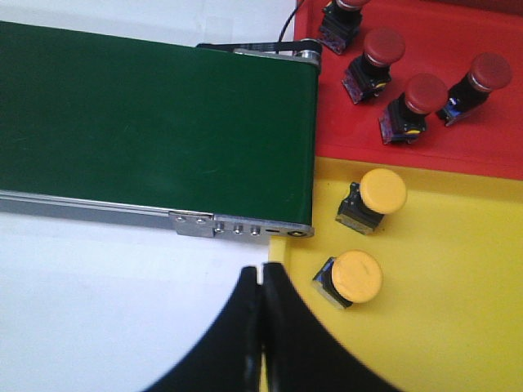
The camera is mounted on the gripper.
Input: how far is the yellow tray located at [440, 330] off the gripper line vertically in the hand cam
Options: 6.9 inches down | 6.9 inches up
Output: 6.9 inches down
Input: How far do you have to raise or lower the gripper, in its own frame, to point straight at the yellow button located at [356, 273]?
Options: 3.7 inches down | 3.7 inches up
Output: 3.7 inches down
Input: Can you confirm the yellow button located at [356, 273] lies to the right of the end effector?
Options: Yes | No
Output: Yes
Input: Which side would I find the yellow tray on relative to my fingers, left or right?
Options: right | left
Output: right
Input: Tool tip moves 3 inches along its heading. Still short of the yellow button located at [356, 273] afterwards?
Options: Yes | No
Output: Yes
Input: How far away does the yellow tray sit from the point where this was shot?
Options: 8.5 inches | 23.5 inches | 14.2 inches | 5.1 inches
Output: 14.2 inches
